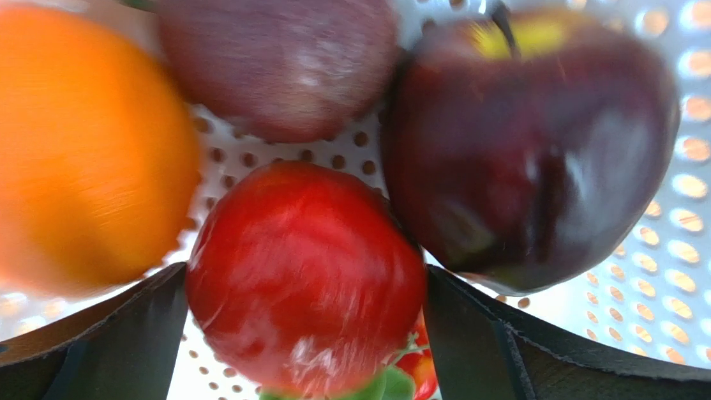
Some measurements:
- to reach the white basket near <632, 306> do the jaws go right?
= Yep.
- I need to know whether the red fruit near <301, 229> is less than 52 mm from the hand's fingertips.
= Yep.
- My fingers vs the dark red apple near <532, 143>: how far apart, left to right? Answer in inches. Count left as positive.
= -1.9
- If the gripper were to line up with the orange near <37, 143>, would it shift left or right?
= left
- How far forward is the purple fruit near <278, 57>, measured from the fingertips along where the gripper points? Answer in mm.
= 8
